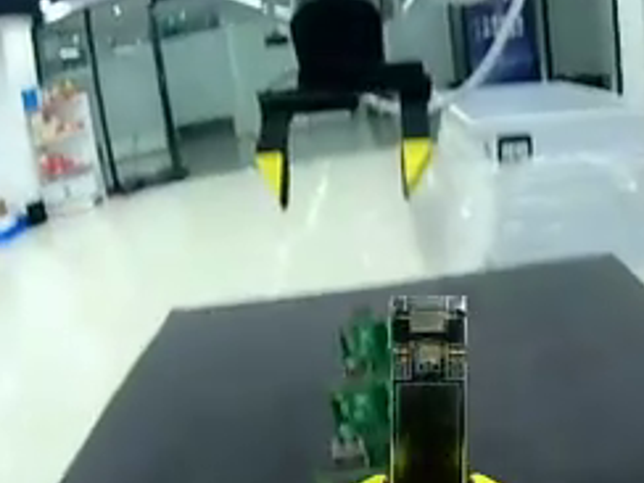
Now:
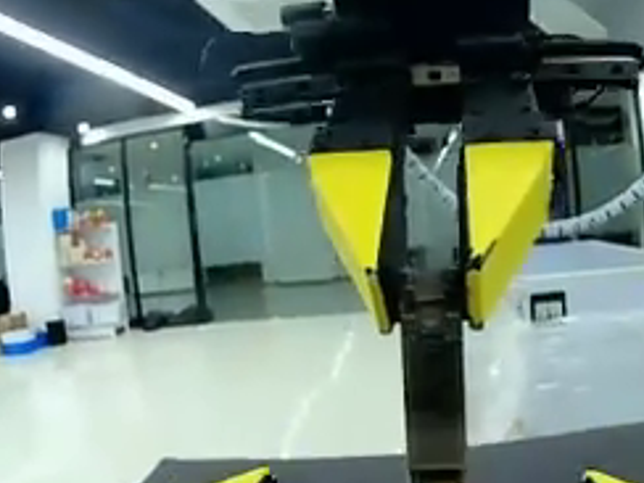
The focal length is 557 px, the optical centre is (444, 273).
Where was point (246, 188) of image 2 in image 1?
[214, 42]
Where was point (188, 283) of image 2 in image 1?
[162, 143]
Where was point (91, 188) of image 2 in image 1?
[57, 62]
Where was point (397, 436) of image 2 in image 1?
[373, 275]
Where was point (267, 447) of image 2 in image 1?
[256, 294]
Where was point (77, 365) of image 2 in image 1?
[60, 242]
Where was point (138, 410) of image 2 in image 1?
[124, 274]
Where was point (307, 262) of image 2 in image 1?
hidden
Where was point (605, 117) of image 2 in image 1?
out of view
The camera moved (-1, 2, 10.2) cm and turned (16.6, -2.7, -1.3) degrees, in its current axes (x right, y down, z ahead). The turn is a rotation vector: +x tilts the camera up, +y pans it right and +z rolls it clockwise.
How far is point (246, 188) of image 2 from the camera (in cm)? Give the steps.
Match in image 1: (214, 42)
Lens distortion: too large to triangulate
Depth ≈ 547.2 cm
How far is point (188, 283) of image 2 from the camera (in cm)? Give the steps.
Match in image 1: (162, 143)
Lens distortion: too large to triangulate
Depth ≈ 541.1 cm
